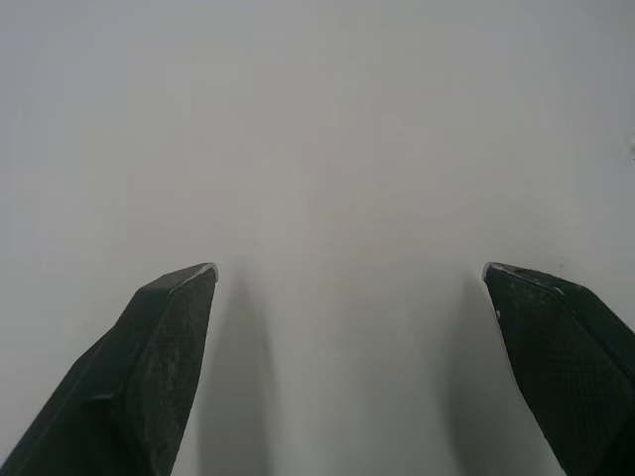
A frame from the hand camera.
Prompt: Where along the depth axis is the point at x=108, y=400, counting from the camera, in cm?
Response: 5.5 centimeters

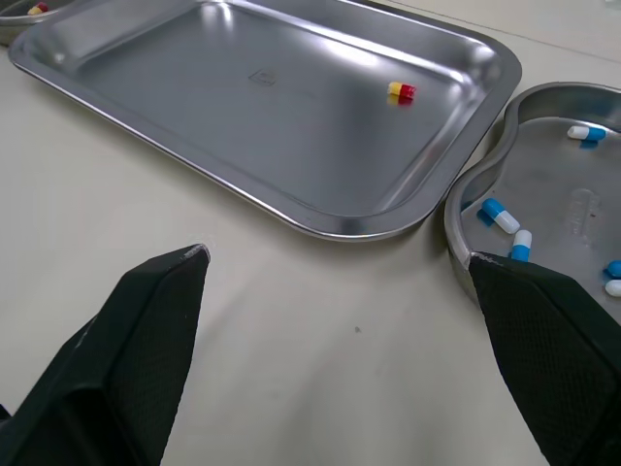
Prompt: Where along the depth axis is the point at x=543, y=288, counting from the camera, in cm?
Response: 7.1 centimeters

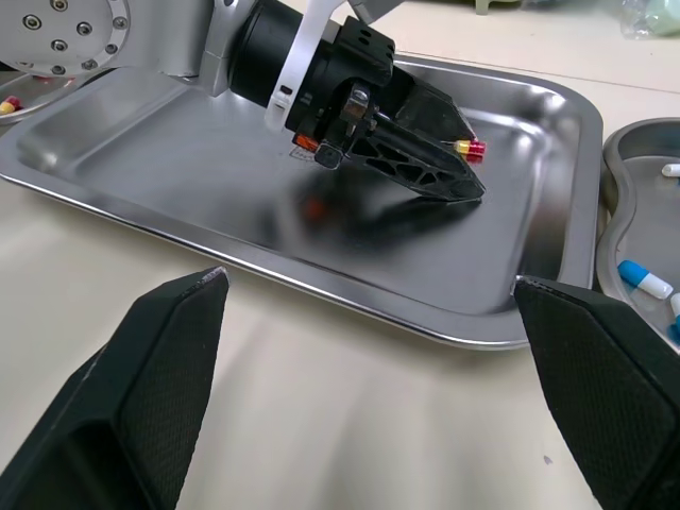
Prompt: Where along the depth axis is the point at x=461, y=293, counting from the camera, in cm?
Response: 17.9 centimeters

